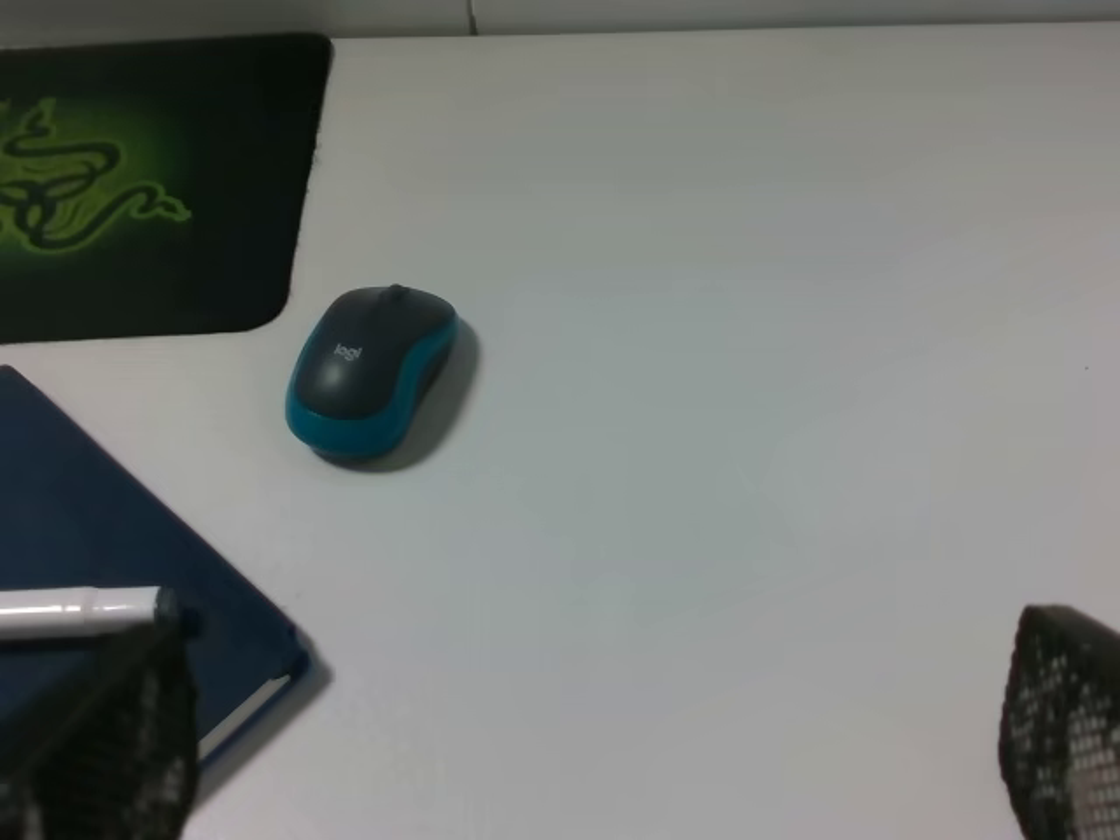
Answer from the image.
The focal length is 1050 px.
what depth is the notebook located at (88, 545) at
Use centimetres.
Approximately 42.0 centimetres.

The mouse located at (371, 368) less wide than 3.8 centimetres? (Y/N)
N.

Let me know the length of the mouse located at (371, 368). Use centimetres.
Approximately 8.4 centimetres.

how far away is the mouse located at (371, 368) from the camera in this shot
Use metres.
Approximately 0.431 metres.

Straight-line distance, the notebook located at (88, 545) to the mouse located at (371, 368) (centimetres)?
Approximately 13.0 centimetres.

